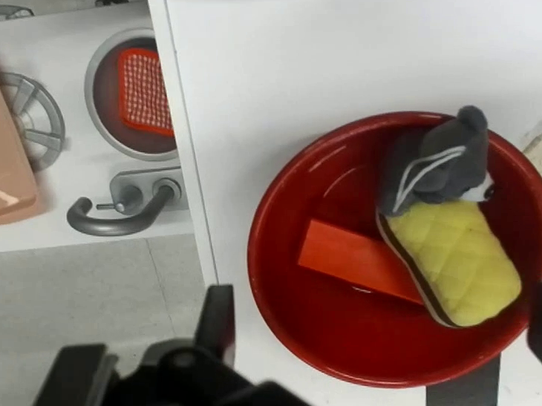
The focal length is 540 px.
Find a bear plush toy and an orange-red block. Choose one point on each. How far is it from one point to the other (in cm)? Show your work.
Bear plush toy: at (443, 161), depth ≈ 23.6 cm
Orange-red block: at (347, 257), depth ≈ 31.9 cm
Difference across the image ≈ 5.4 cm
Depth difference = 31.9 - 23.6 = 8.3 cm
Distance = sqrt(difference across the image^2 + depth difference^2) = sqrt(5.4^2 + 8.3^2) = 9.9 cm
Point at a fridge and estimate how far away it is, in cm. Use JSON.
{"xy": [272, 60], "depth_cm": 30.1}
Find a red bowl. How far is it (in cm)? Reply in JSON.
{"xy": [332, 335], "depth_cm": 33.3}
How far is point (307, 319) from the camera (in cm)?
32.5
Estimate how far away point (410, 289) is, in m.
0.322
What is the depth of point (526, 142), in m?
0.310
